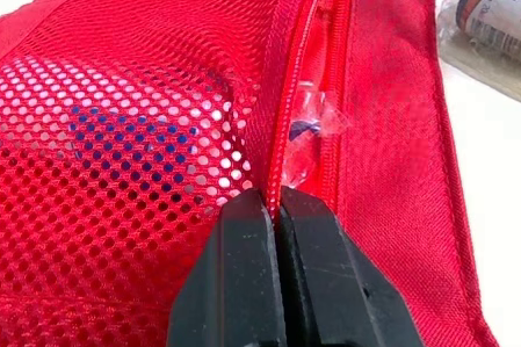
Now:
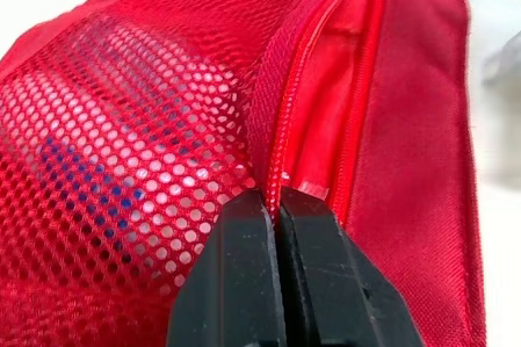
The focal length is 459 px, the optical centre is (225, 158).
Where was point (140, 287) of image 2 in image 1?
moved
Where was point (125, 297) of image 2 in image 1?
moved
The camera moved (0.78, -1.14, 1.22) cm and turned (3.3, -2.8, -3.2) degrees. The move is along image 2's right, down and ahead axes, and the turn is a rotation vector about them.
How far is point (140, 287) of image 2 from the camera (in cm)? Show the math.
Same point in image 1: it moved, so can't triangulate
Estimated depth ≈ 9.5 cm
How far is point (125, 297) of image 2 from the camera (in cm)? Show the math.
Same point in image 1: it moved, so can't triangulate
Estimated depth ≈ 9.4 cm
